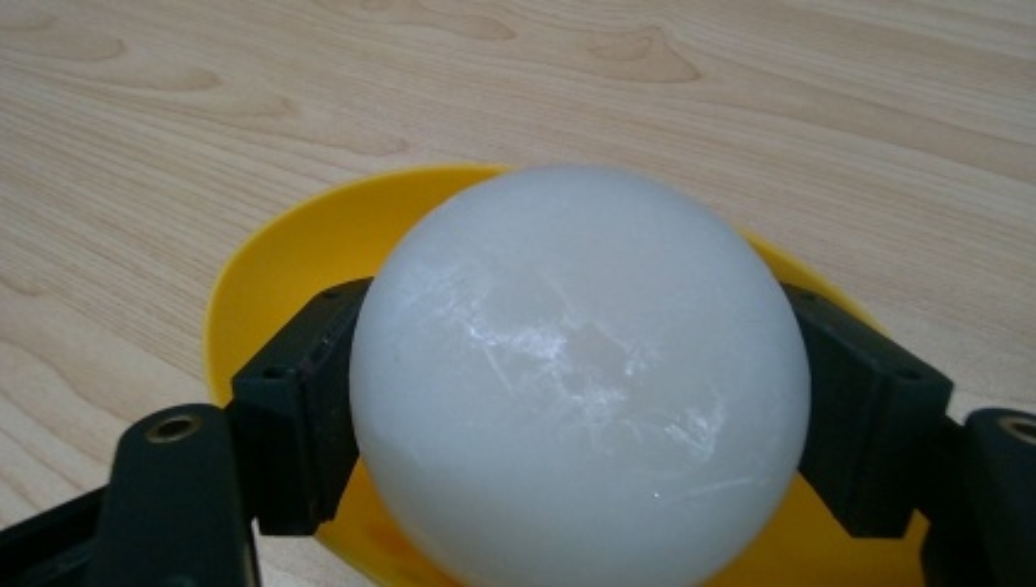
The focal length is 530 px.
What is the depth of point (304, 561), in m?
0.132
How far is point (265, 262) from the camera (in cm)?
10.5
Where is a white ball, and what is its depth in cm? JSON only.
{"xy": [580, 370], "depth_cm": 6.7}
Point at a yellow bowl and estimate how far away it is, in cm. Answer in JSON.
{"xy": [326, 243], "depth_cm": 11.1}
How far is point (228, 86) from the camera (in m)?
0.198
